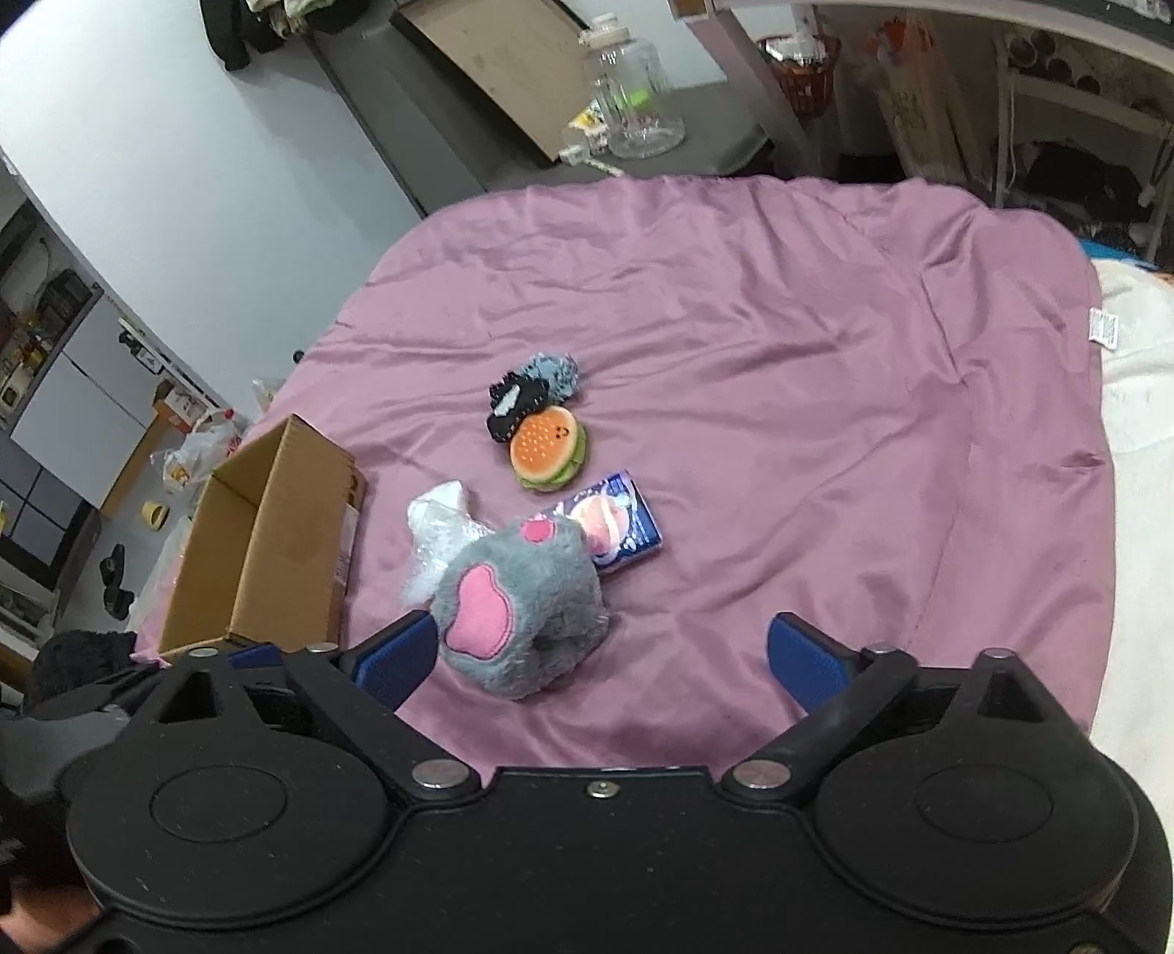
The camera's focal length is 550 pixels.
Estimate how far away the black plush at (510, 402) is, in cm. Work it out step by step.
Actual span ≈ 5.0 cm
Edges: (487, 425), (537, 379)
Apparent span = √((537 - 487)² + (425 - 379)²) = 68 px
Depth = focal length · actual span / apparent span = 550 · 5.0 / 68 = 40.4 cm
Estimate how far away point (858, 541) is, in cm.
27.3
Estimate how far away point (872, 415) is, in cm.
31.7
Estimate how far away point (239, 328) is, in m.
1.306
